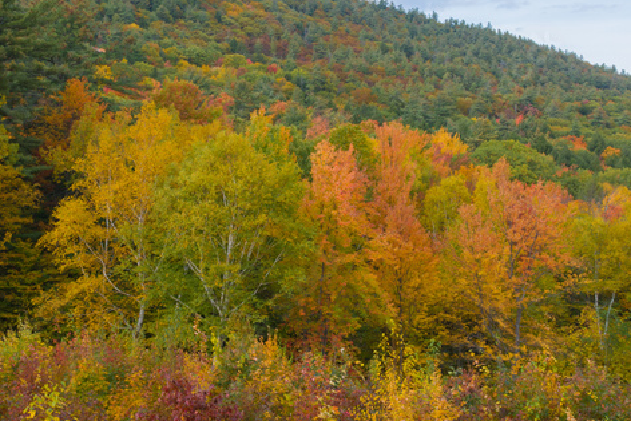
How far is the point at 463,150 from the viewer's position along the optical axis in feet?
192

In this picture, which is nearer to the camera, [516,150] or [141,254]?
[141,254]

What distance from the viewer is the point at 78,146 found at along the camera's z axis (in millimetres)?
28251

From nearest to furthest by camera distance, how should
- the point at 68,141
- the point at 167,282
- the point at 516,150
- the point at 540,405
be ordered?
the point at 540,405 → the point at 167,282 → the point at 68,141 → the point at 516,150

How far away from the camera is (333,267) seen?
24370 millimetres

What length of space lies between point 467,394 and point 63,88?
3051cm

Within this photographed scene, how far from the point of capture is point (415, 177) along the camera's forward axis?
107 ft

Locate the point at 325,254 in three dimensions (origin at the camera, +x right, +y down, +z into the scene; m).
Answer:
(0.42, 1.59, 24.17)

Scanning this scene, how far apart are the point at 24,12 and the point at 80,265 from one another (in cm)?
1268

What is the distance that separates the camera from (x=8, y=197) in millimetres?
24497

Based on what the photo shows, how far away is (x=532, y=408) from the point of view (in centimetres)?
851

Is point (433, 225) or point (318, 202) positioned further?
point (433, 225)

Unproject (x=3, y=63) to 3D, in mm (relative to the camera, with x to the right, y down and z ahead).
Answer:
(-13970, -6672, 28142)

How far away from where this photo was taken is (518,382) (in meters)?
9.49

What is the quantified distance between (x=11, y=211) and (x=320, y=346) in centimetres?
1319

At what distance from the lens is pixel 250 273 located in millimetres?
23299

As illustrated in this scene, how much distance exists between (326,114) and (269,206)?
120 ft

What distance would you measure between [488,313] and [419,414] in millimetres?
21894

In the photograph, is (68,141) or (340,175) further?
(68,141)

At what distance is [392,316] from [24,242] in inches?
574

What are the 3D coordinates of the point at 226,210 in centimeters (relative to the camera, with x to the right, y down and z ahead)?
(-304, -7, 2197)

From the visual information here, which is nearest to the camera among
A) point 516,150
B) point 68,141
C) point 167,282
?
point 167,282

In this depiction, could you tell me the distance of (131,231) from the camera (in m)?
23.5
